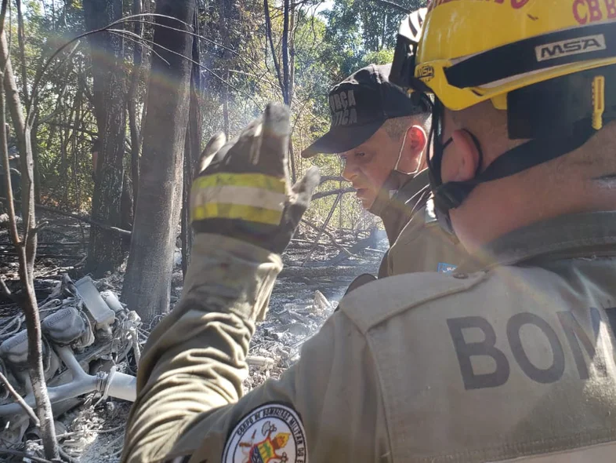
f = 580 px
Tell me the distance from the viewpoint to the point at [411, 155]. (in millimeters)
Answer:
About 1068 mm
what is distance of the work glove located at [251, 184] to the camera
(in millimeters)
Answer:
About 614 mm
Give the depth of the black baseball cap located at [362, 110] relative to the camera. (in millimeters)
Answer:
About 1080 mm
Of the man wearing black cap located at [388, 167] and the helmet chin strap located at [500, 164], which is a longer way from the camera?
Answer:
The man wearing black cap
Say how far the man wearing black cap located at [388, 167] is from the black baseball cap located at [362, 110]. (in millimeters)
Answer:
About 117 mm
